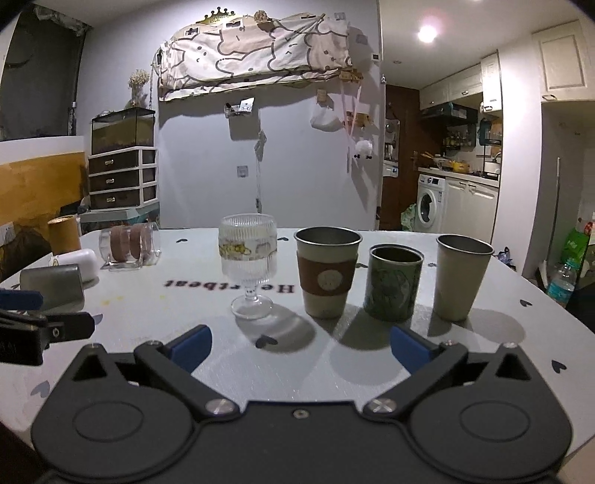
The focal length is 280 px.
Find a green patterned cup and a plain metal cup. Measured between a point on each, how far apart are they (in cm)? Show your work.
Green patterned cup: at (394, 283), depth ≈ 32.7 cm
Plain metal cup: at (461, 276), depth ≈ 30.8 cm
Difference across the image ≈ 8.8 cm
Depth difference = 32.7 - 30.8 = 1.9 cm
Total distance = sqrt(difference across the image^2 + depth difference^2) = sqrt(8.8^2 + 1.9^2) = 9.0 cm
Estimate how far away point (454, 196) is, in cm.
232.0
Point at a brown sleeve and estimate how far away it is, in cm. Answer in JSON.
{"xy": [327, 272], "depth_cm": 32.0}
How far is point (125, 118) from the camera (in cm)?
100.7
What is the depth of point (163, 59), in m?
1.019
